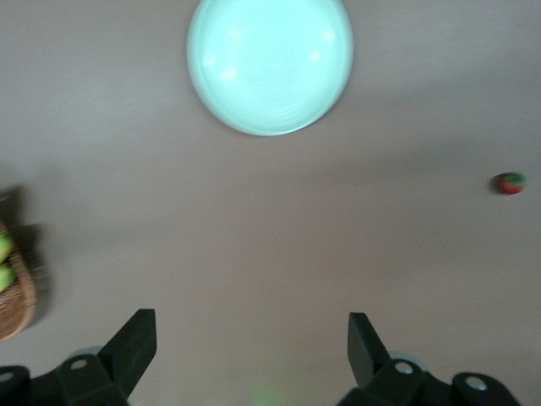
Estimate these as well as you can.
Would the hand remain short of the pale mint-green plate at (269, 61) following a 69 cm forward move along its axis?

Nope.

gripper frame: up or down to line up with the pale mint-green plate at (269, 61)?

Up.

